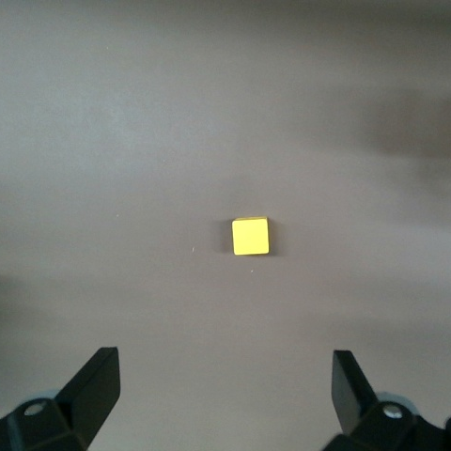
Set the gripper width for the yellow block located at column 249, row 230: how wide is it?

49 mm

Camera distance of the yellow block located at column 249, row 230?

516 mm

